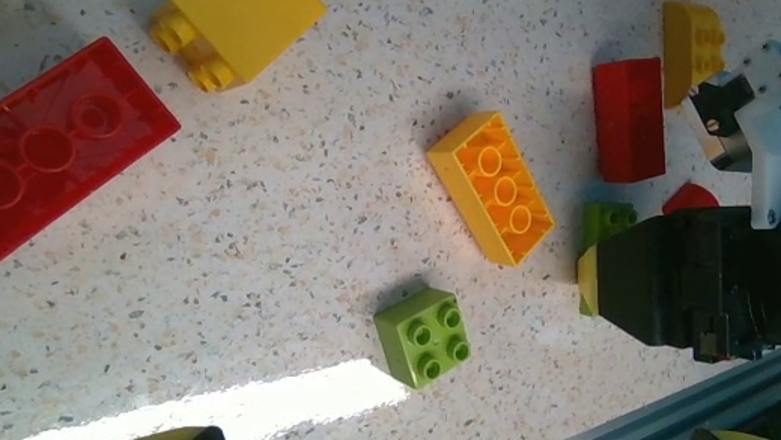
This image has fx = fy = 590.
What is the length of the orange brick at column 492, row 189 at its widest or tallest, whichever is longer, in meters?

0.066 meters end to end.

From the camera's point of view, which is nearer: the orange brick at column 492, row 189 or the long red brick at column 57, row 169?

That's the long red brick.

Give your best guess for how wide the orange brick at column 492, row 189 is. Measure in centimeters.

3.6 centimeters, roughly.

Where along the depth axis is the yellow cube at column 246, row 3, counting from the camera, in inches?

The camera is 7.0 inches from the yellow cube at column 246, row 3.

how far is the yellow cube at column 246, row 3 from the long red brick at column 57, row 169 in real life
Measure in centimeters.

Roughly 7.2 centimeters.

